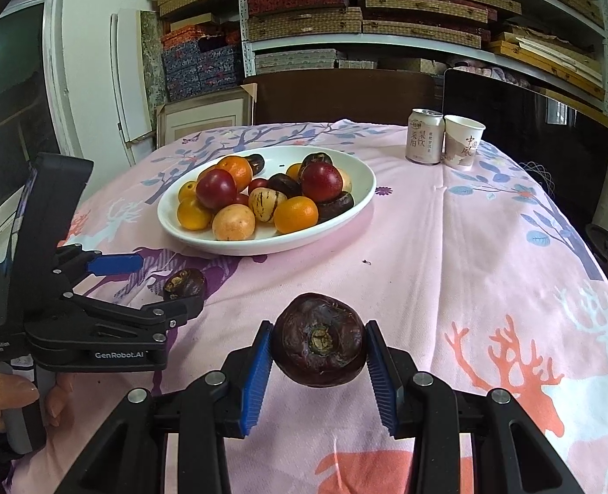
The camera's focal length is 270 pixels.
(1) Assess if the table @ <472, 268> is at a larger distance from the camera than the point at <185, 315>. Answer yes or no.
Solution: yes
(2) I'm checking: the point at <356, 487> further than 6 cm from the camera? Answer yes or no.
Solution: yes
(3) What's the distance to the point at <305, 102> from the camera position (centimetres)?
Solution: 111.6 cm
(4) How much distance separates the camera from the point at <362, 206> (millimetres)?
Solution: 238 mm
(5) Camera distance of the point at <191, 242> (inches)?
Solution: 8.4 in
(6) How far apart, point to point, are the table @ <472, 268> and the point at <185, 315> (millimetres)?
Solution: 232 mm
